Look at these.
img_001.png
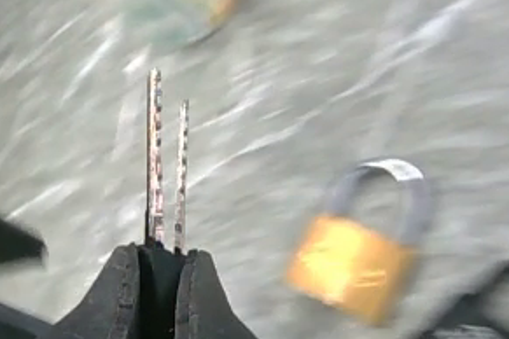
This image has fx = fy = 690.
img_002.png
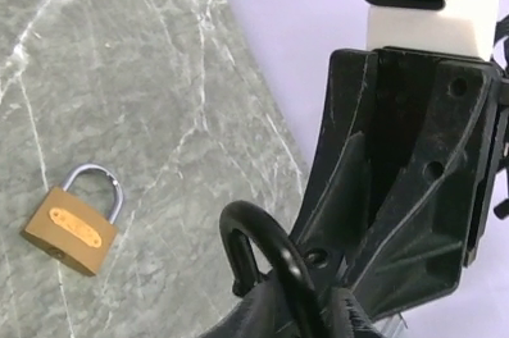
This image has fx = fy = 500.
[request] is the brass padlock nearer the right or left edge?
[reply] Left
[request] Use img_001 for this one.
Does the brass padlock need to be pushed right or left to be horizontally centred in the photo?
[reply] Left
